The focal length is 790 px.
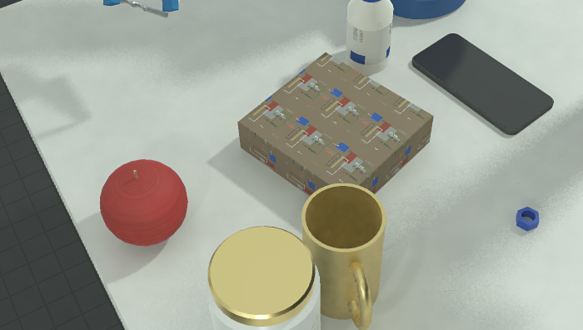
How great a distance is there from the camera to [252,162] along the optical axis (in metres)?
0.820

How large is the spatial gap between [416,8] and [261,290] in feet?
1.630

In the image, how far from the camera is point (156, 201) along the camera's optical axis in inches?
27.89

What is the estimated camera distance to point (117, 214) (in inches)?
27.89

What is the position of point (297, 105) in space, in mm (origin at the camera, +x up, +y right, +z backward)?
(61, 6, -812)

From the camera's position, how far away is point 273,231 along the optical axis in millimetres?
586

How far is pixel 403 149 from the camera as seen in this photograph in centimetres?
78.3

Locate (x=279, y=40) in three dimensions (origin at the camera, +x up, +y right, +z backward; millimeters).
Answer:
(148, -14, -936)

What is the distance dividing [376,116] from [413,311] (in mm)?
203

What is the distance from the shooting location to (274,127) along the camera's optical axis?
79.4 centimetres

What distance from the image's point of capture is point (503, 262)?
0.736 meters

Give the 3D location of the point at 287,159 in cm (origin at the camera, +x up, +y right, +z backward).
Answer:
(0.5, -0.4, -77.3)

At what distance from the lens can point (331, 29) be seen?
0.945 metres

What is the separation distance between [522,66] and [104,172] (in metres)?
0.477

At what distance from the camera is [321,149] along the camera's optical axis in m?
0.773

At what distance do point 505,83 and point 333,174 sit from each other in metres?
0.246
